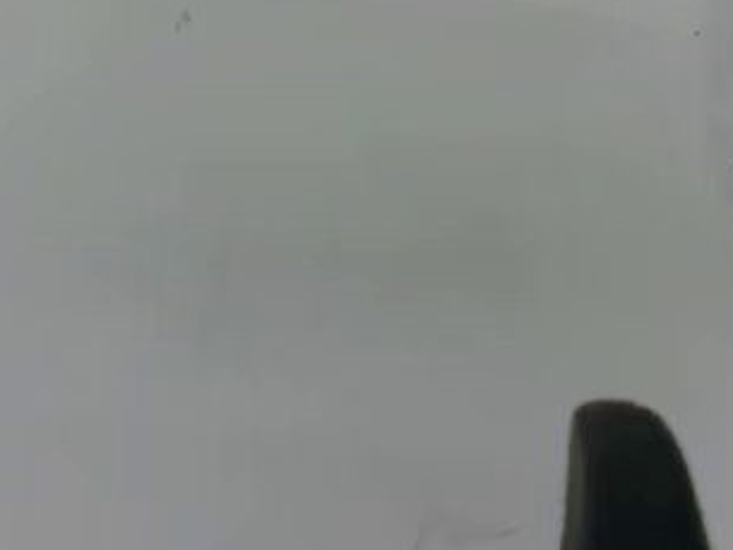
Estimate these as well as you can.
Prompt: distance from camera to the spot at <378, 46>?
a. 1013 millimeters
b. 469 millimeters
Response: b.

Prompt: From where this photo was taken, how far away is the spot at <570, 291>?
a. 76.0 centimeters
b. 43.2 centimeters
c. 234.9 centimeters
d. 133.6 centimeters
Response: b.

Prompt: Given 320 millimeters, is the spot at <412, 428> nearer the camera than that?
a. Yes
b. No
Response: b.

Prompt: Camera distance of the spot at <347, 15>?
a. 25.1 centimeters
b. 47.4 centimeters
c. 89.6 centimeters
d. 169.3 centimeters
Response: b.

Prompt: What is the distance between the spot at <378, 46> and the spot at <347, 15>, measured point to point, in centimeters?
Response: 1.6 centimeters.

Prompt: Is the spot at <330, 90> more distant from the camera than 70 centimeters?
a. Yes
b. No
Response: b.

